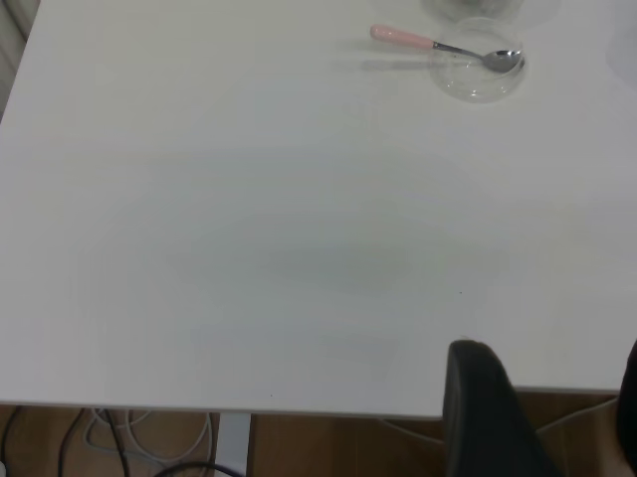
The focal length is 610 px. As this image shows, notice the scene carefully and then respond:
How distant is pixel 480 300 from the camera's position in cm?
48.6

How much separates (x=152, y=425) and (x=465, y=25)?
3.120 ft

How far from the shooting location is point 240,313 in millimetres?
484

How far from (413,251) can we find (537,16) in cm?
29.1

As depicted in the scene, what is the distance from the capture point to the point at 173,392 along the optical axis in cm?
45.9

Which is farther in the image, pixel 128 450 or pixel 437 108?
pixel 128 450

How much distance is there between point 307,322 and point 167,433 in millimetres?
828

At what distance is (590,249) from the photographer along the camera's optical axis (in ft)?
1.65

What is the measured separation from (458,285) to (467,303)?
0.64 inches

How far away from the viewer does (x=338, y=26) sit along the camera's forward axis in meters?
0.61

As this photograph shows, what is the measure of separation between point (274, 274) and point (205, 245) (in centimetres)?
6.4

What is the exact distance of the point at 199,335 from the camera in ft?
1.56

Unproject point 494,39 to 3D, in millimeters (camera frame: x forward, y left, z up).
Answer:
(596, -163, 201)

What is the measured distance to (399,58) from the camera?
592 mm

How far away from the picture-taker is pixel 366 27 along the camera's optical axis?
1.996 feet

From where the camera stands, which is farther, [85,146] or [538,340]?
[85,146]

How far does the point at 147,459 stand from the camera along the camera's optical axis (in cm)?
117.2

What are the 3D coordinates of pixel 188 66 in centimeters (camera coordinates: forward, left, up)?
(59.0, 13.2, 17.3)

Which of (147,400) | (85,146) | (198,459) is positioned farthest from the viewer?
(198,459)

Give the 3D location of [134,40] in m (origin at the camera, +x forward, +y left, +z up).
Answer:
(0.603, 0.187, 0.202)

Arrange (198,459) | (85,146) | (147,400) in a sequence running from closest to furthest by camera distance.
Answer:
(147,400) < (85,146) < (198,459)

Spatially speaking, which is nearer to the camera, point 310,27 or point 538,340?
point 538,340

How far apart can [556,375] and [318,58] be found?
0.36 meters
